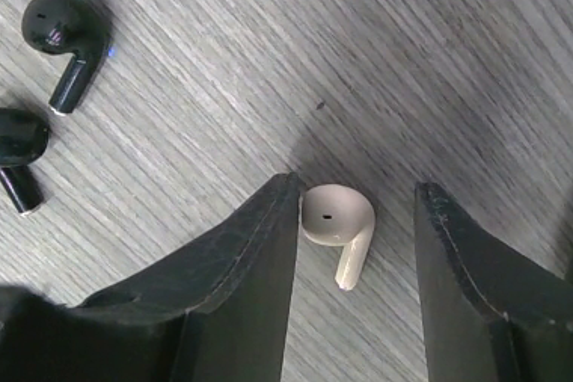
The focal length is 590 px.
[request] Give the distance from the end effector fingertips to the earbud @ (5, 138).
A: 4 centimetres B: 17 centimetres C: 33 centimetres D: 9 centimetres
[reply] D
